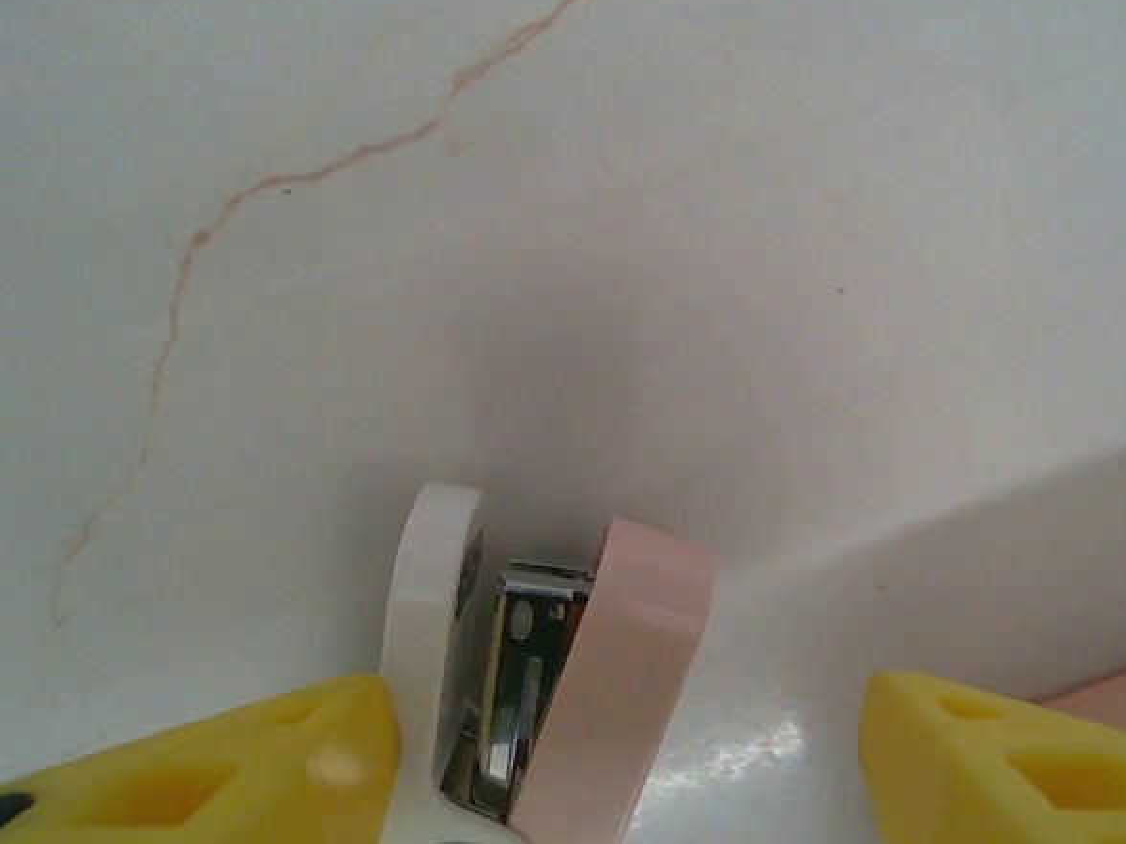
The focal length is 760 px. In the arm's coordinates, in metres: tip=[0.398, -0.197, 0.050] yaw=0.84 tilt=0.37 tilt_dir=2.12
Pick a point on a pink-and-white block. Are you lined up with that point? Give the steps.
Pink-and-white block: pixel (642, 626)
Spot straight below the gripper: (625, 706)
Gap right in the image ~ 0.002 m
Gap up in the image ~ 0.010 m
Image right, in the arm's axes = (cos(yaw), sin(yaw)) = (cos(0.84), sin(0.84)) = (0.667, 0.745)
Image up, in the arm's axes = (-sin(yaw), cos(yaw)) = (-0.745, 0.667)
Move = gap right * image right + gap up * image up = 0.002 * (0.667, 0.745) + 0.010 * (-0.745, 0.667) = (-0.006, 0.008) m
New position = tip + move = (0.398, -0.197) + (-0.006, 0.008) = (0.392, -0.189) m
Distance to move = sqrt((-0.006)**2 + 0.008**2) = 0.010 m
Lined up (within 0.02 m)? 0.010 < 0.02, so yes
